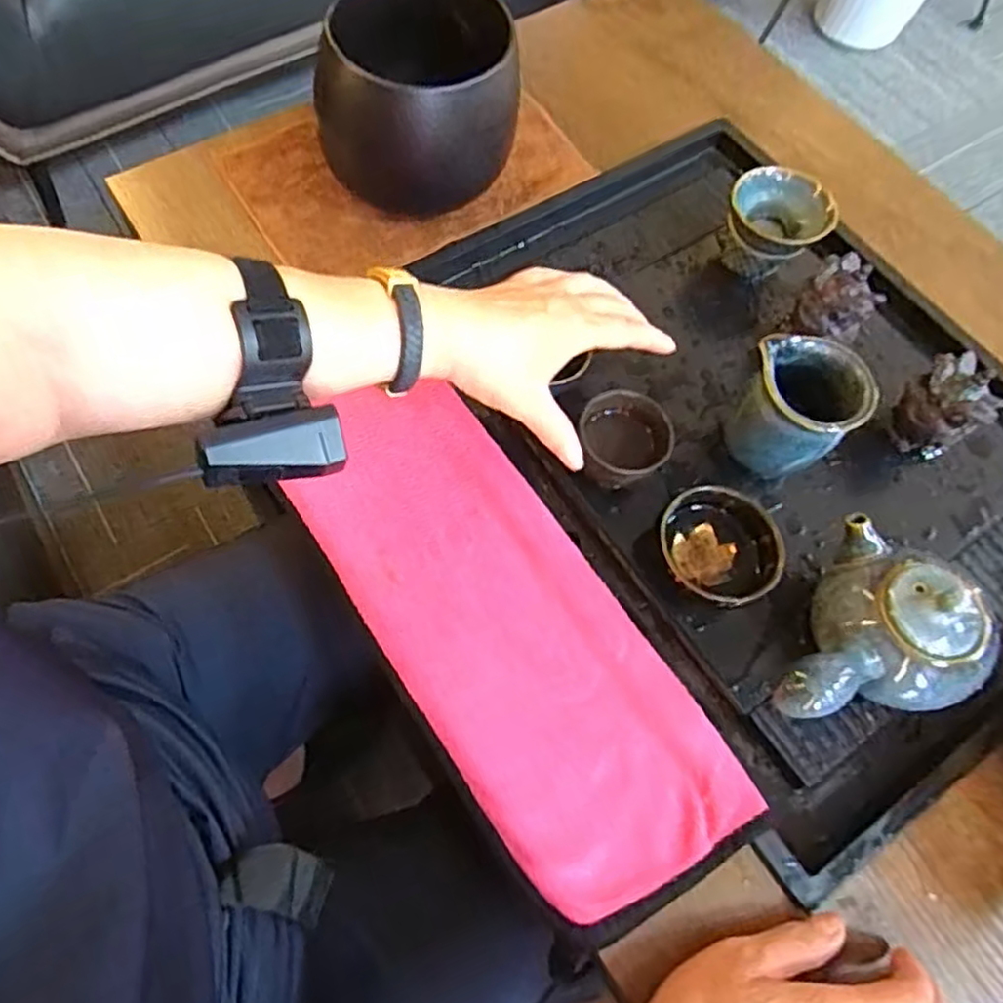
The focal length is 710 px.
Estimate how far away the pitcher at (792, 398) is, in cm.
46.0
